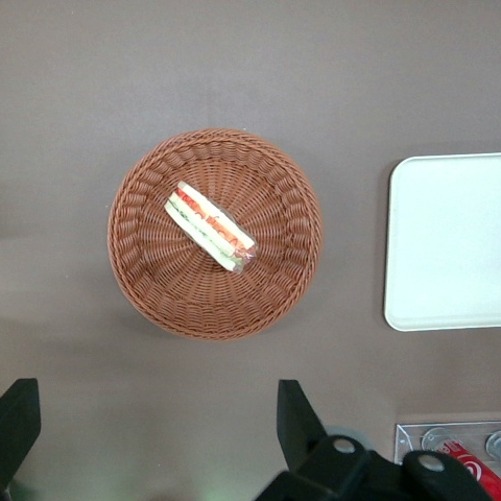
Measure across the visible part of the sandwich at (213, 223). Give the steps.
Real size ≈ 5.1 cm
Edges: (196, 241), (224, 212)
Size in the image = √((224 − 196)² + (241 − 212)²) = 40 px
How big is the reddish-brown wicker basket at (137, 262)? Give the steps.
Real size ≈ 29.0 cm
Edges: (108, 234), (321, 234)
Size in the image = 321 − 108 = 213 px
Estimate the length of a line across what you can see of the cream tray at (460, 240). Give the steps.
Real size ≈ 26.5 cm
Edges: (452, 156), (452, 329)
Size in the image = 329 − 156 = 173 px
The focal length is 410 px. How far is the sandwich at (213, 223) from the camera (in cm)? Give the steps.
Depth = focal length × real size ÷ size in the image = 410 × 5.1 ÷ 40 = 52.3 cm
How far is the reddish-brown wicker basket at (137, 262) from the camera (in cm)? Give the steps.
Depth = focal length × real size ÷ size in the image = 410 × 29.0 ÷ 213 = 55.8 cm
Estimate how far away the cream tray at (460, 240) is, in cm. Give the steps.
Depth = focal length × real size ÷ size in the image = 410 × 26.5 ÷ 173 = 62.8 cm
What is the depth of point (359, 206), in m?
0.597
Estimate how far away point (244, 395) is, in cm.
65.6
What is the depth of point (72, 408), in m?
0.660
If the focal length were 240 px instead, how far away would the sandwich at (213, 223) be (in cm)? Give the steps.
Depth = focal length × real size ÷ size in the image = 240 × 5.1 ÷ 40 = 30.6 cm
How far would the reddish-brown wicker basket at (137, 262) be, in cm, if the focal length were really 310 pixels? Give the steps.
Depth = focal length × real size ÷ size in the image = 310 × 29.0 ÷ 213 = 42.2 cm
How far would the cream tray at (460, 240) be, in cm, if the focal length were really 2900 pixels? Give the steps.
Depth = focal length × real size ÷ size in the image = 2900 × 26.5 ÷ 173 = 444.2 cm
